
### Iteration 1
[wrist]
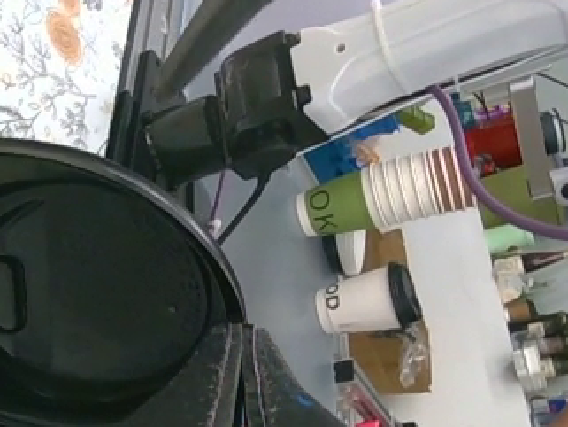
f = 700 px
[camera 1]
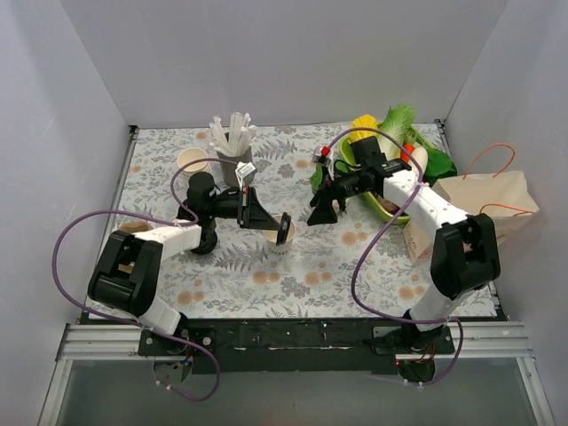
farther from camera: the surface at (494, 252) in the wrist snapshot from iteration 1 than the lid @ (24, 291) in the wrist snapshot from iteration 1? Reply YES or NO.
YES
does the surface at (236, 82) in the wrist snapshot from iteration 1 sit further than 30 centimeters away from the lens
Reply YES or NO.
YES

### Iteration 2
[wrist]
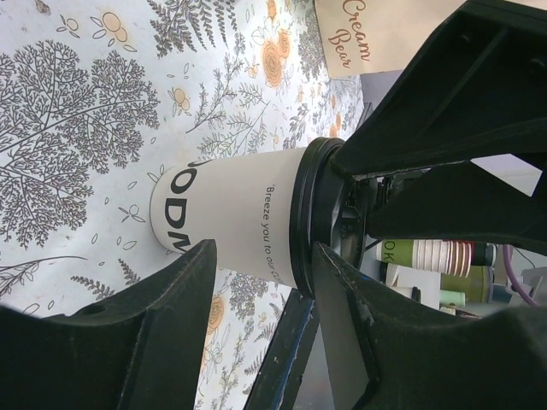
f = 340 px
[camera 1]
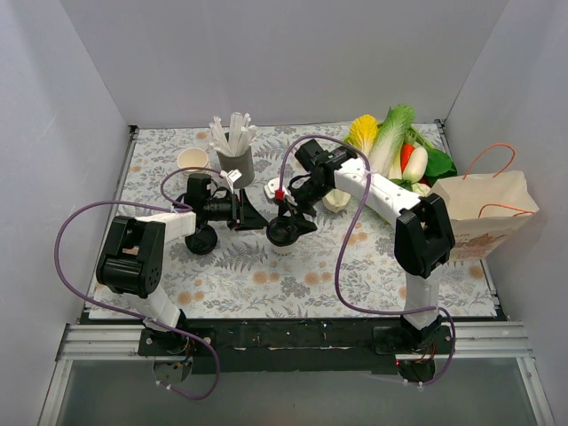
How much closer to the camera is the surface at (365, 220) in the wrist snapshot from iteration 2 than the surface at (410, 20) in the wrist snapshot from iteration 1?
27.1 centimeters
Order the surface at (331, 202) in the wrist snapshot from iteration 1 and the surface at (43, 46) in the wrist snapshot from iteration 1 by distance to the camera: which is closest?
the surface at (43, 46) in the wrist snapshot from iteration 1
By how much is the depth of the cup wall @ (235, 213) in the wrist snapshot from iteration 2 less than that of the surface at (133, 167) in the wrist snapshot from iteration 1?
35.2 centimeters
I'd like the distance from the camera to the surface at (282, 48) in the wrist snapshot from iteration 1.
50.6 centimeters
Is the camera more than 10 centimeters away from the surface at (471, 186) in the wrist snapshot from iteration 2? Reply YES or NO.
YES
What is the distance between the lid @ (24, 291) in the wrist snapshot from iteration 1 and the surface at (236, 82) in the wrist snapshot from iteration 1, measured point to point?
37.9 centimeters
